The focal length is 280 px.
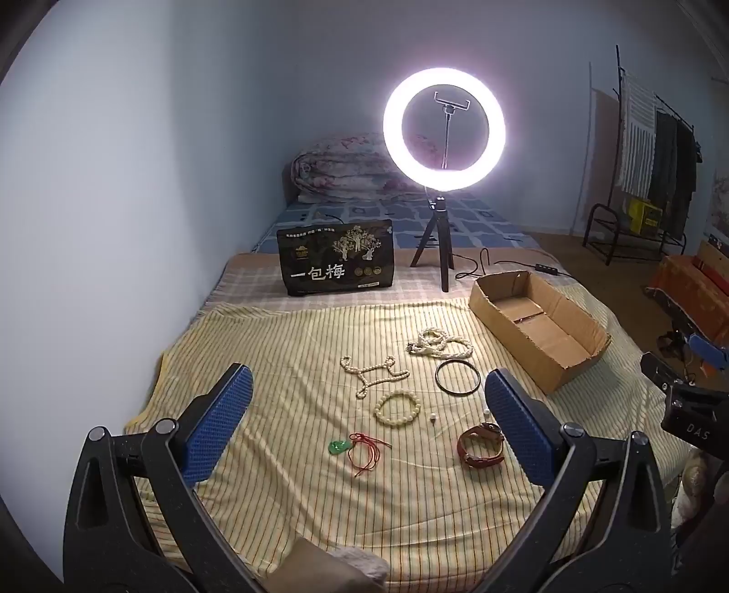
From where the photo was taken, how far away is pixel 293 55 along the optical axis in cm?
115.7

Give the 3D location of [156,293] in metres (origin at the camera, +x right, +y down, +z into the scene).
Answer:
(-0.371, 0.008, 0.399)

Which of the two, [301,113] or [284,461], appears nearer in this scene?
[284,461]

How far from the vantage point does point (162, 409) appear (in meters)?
0.320

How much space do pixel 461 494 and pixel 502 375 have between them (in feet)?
0.833

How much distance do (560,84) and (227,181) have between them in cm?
228.9

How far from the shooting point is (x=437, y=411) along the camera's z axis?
347mm

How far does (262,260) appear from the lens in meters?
0.731

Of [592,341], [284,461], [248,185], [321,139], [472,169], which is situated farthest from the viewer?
[321,139]

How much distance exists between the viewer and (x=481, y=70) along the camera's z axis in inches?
52.20

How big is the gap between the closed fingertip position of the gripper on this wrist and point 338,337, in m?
0.354

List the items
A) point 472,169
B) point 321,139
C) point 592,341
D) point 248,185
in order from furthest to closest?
point 321,139 > point 248,185 > point 472,169 > point 592,341

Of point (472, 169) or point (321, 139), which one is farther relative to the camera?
point (321, 139)

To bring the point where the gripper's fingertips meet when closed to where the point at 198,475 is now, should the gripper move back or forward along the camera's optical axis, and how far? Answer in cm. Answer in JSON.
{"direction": "back", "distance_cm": 7.1}

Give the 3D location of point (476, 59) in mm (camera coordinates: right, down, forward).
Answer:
(729, -1507, 1277)

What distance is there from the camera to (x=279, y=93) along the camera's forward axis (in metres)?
1.033

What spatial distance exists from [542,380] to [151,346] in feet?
2.096

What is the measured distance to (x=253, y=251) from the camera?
2.779 ft

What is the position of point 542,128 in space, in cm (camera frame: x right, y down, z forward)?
(130.0, -116.9, 150.9)

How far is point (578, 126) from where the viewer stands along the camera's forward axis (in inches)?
56.58

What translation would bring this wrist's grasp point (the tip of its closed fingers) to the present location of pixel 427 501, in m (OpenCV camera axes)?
(0.069, 0.201, 0.109)

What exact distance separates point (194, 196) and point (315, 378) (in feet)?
1.524

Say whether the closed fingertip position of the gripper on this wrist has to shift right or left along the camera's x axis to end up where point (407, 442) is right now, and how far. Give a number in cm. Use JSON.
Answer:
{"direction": "right", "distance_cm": 5.2}

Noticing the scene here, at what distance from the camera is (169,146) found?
0.390m

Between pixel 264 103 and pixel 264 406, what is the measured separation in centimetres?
105.7

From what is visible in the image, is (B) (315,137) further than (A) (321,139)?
Yes

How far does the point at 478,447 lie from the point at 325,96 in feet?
5.728
